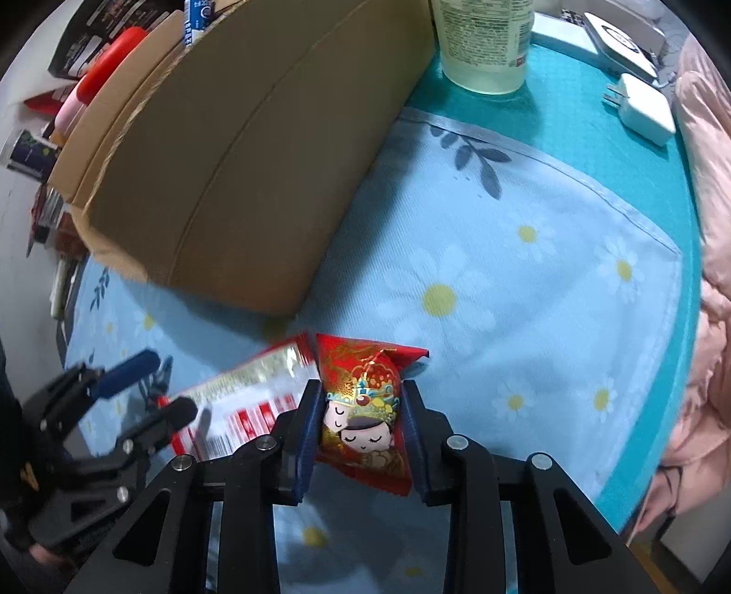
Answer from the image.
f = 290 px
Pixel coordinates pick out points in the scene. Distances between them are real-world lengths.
(1) how far is it the point at <293, 274> to the point at <286, 253>
Solution: 0.015 metres
(2) Which one's nearer, the point at <293, 274> or the point at <152, 292>?
Solution: the point at <293, 274>
(3) How far is the point at <365, 93> located from the point at <431, 453>?
Solution: 0.152 metres
